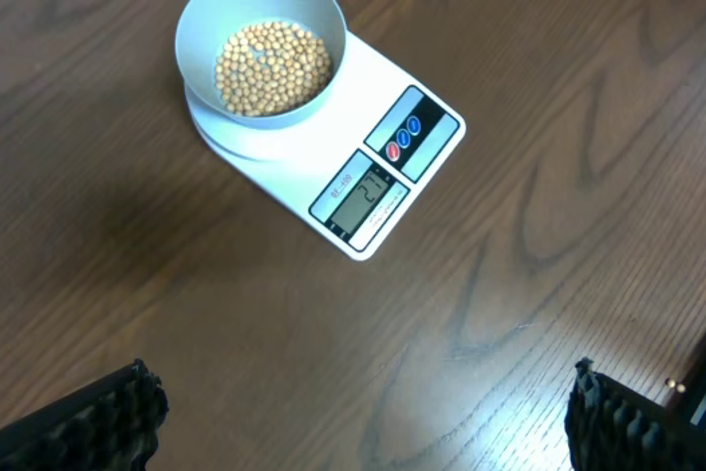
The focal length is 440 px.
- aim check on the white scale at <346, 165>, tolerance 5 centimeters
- yes
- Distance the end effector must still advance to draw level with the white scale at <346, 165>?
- ~0.274 meters
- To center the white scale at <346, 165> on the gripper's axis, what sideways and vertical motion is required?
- 0.018 meters to the left, 0.029 meters down
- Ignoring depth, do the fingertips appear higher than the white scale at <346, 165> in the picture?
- no
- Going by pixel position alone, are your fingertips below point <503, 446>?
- no
